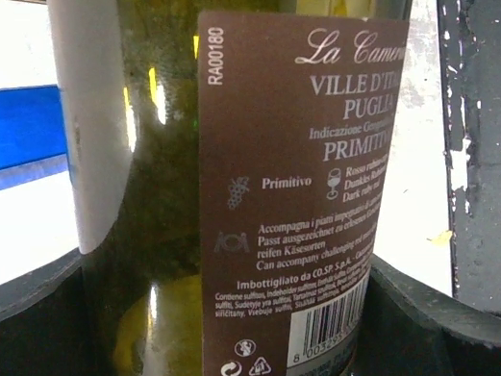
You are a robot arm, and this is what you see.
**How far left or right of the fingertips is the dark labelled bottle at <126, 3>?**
12 mm to the left

